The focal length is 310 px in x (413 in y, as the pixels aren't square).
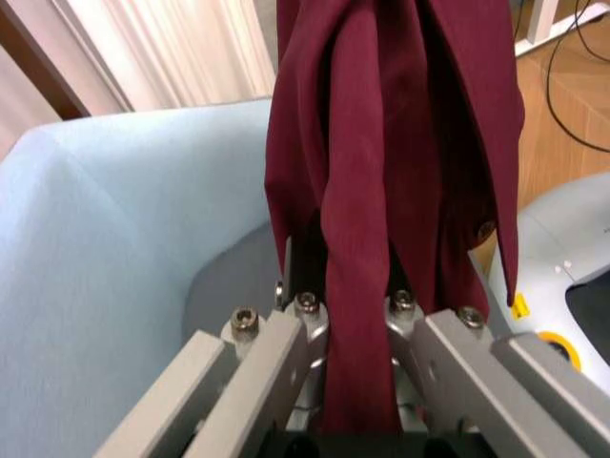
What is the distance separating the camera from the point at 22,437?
376mm

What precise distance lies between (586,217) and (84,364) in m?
1.055

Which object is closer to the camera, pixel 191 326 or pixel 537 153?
pixel 191 326

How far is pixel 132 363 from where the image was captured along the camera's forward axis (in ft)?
1.832

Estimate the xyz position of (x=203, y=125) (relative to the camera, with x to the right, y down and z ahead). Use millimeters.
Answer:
(-193, -156, 605)

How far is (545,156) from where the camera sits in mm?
1070

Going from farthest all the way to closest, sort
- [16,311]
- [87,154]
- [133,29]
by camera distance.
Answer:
[133,29]
[87,154]
[16,311]

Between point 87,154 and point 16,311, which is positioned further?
point 87,154

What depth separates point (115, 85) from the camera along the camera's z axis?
1041mm

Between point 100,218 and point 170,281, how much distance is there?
0.635ft

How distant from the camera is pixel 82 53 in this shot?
3.176 ft

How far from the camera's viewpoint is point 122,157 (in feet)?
1.919

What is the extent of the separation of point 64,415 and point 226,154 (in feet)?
1.357

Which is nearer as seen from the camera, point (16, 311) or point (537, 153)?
point (16, 311)

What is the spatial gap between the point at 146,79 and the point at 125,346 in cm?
77.1

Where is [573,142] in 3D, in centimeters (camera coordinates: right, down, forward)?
(94.2, -23.2, 106.7)

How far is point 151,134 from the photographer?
58.5 centimetres

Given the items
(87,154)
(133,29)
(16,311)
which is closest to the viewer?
(16,311)

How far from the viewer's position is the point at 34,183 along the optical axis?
0.501 meters

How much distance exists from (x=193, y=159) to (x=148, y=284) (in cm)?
22.3

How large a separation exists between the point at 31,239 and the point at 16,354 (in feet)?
0.440

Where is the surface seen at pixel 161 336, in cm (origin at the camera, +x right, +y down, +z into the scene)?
(-29.6, 16.5, 65.0)

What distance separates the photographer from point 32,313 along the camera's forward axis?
42.7cm
